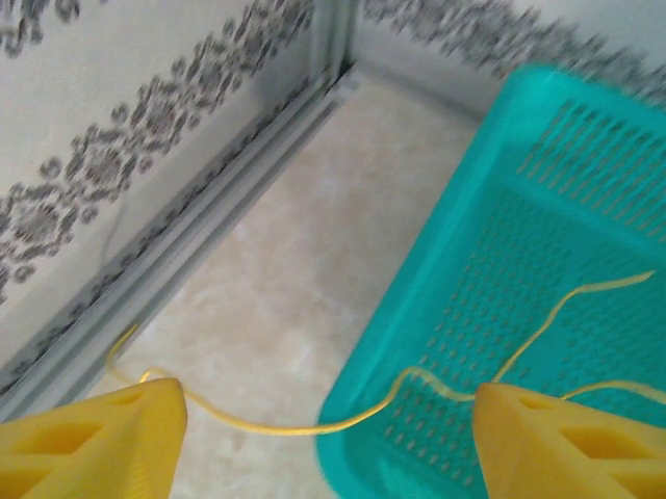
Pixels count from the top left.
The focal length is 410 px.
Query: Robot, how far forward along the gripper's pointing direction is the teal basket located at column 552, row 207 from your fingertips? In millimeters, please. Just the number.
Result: 299
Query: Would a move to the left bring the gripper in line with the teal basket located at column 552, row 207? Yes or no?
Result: No
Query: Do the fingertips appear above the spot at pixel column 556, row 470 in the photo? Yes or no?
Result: Yes
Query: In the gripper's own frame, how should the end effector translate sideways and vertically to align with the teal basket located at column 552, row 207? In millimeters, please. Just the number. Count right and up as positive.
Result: (212, -59)
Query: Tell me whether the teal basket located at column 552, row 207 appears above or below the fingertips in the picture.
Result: Above
